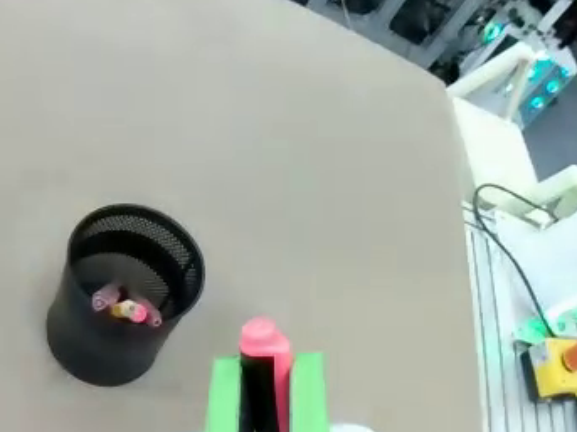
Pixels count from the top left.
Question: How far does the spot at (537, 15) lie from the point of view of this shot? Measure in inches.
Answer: 99.8

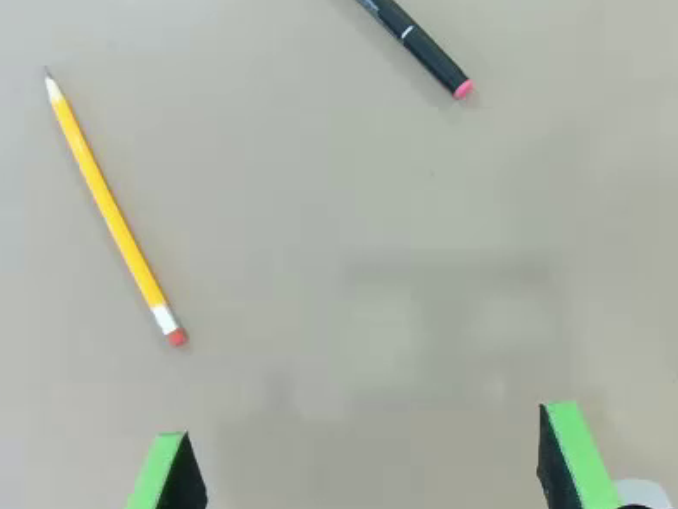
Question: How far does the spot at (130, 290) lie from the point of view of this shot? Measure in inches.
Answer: 10.7

